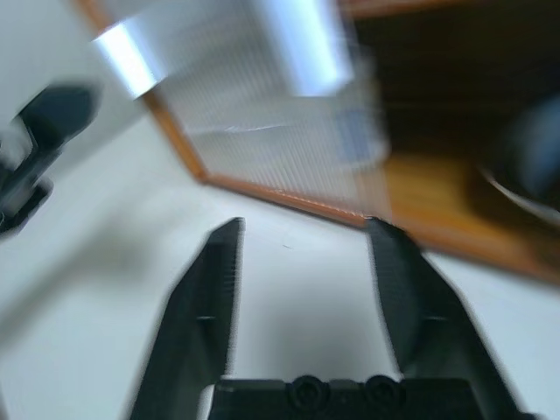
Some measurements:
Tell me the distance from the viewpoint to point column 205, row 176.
40.4 centimetres
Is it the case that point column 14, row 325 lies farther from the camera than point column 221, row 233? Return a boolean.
True
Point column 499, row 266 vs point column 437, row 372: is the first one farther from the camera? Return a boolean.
True
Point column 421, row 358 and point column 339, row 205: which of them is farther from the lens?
Point column 339, row 205
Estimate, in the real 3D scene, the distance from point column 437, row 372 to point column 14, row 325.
41.5 centimetres
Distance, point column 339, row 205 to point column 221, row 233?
19.7 centimetres
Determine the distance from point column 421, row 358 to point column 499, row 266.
17.7 centimetres
